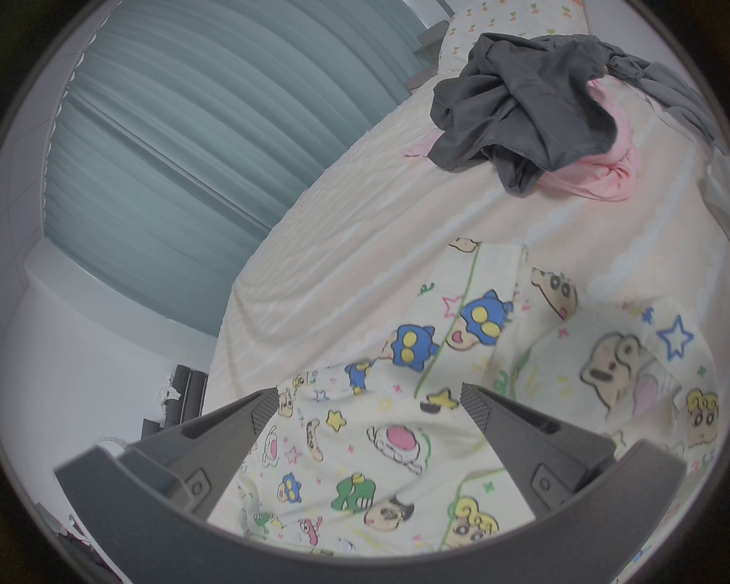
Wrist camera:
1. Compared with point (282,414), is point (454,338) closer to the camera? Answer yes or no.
yes
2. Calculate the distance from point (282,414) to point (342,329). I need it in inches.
6.4 in
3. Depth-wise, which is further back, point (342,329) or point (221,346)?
point (221,346)
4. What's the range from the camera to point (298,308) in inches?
14.7 in
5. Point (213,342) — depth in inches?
75.5 in
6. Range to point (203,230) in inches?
45.9 in
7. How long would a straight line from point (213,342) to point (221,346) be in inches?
66.5 in
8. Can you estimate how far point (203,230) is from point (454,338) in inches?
66.9 in
